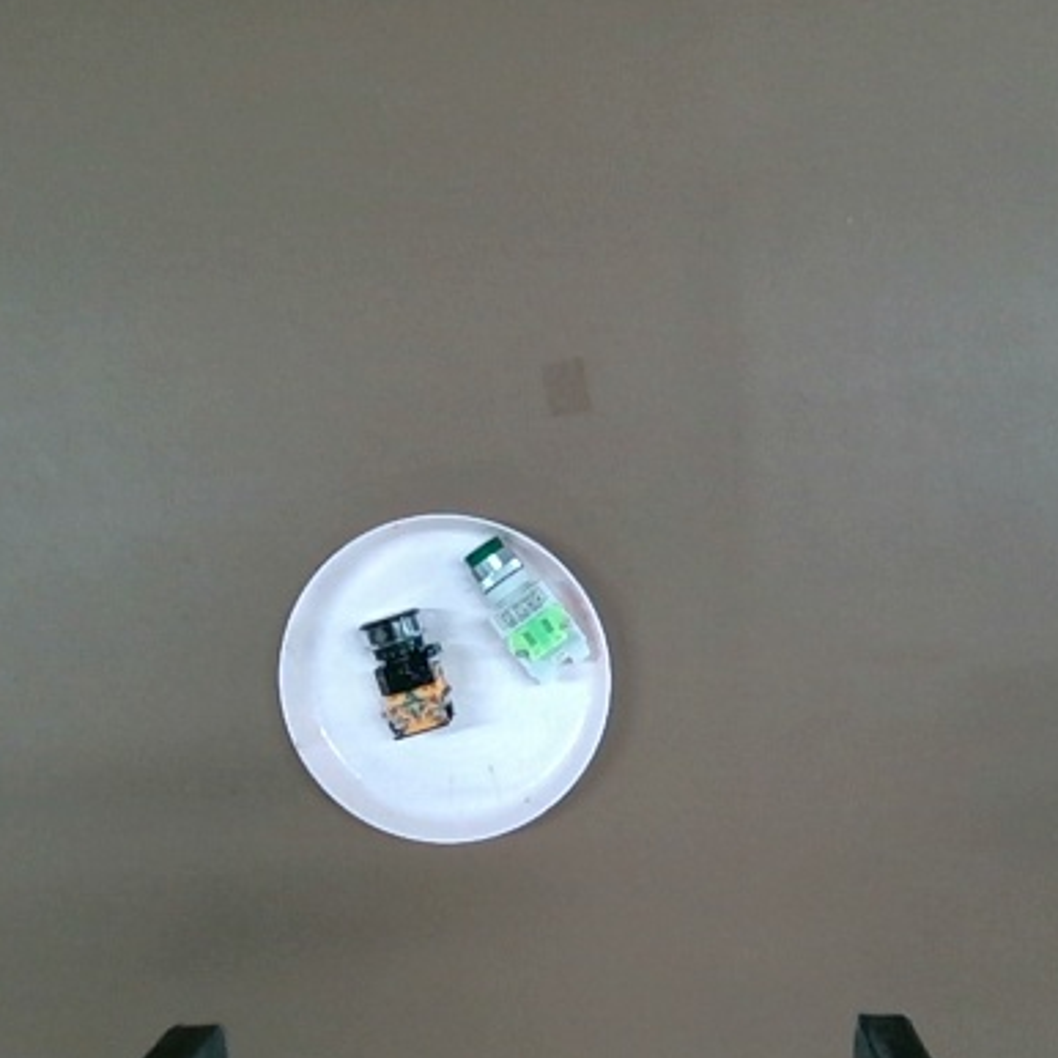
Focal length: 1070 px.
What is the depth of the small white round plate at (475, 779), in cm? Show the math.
Real span ≈ 18.5 cm
Edge pixels: (280, 679), (609, 679)
Span in pixels = 609 − 280 = 329 px
Depth = focal length × real span ÷ span in pixels = 1070 × 18.5 ÷ 329 = 60.2 cm
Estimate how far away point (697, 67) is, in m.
0.58
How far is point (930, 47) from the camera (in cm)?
57.6
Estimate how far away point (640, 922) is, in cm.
62.4
